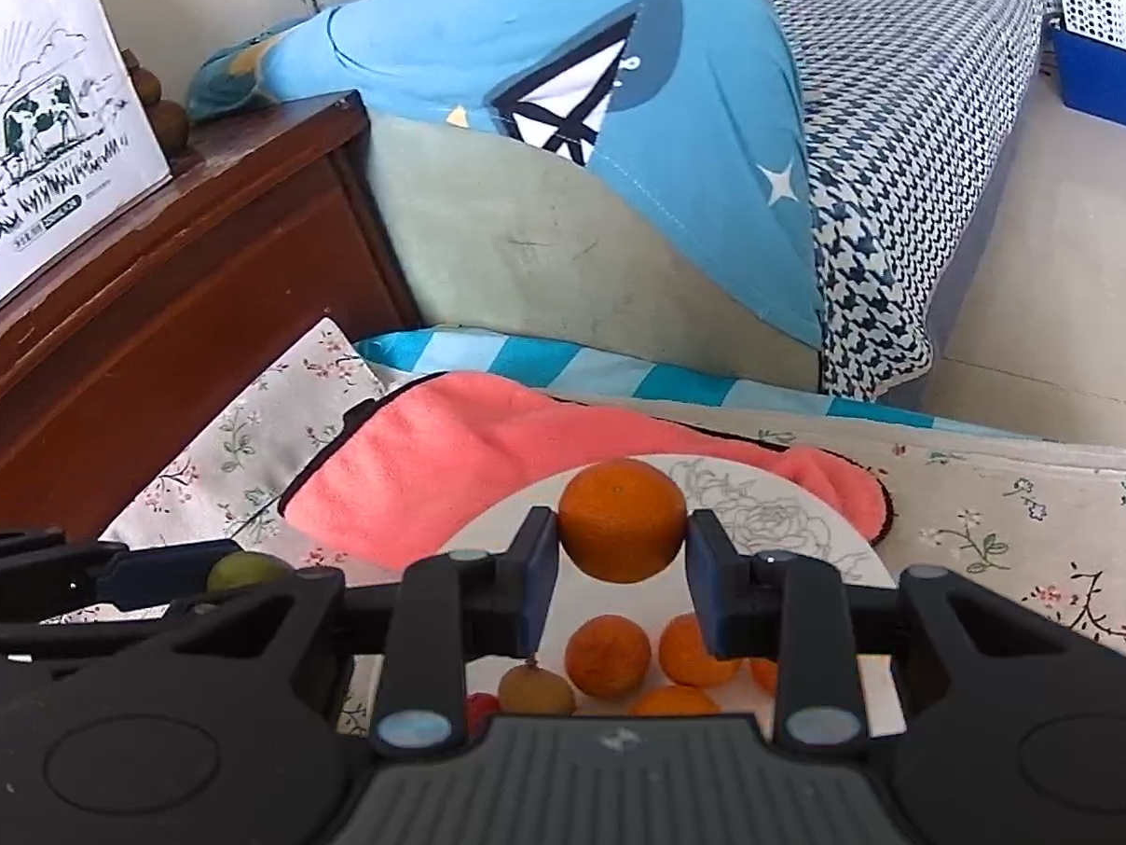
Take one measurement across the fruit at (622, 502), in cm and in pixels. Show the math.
True size ≈ 2.6 cm
Opposite edges: (622, 459), (622, 583)
Apparent size = 583 - 459 = 124 px
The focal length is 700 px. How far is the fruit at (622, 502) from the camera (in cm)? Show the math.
Depth = focal length · true size / apparent size = 700 · 2.6 / 124 = 14.7 cm
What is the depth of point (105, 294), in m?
0.320
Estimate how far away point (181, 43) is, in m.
0.615
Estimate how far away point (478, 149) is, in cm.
39.7
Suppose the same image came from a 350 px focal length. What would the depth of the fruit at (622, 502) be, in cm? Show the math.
Depth = focal length · true size / apparent size = 350 · 2.6 / 124 = 7.3 cm
